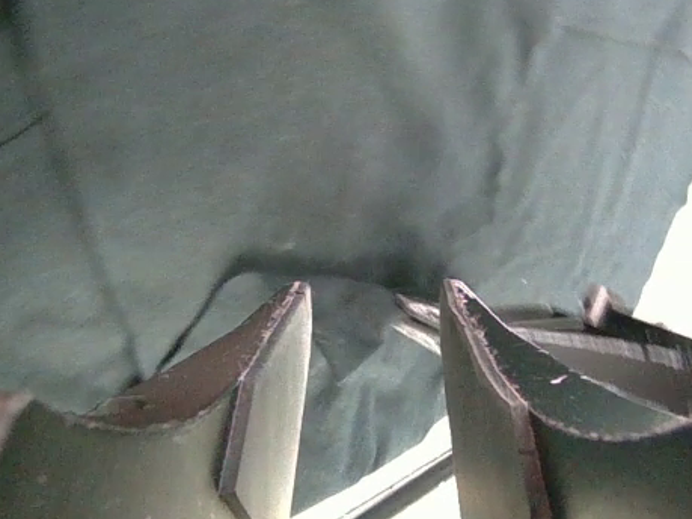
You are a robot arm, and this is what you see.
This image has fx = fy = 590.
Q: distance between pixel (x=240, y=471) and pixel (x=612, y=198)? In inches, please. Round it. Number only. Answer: 17
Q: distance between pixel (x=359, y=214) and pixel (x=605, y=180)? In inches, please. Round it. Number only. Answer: 10
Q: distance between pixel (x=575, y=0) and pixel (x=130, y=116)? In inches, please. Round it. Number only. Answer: 9
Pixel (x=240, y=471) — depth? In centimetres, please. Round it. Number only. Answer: 8
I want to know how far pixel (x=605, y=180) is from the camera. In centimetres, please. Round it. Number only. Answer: 41
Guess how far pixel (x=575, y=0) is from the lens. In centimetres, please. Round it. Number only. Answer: 27
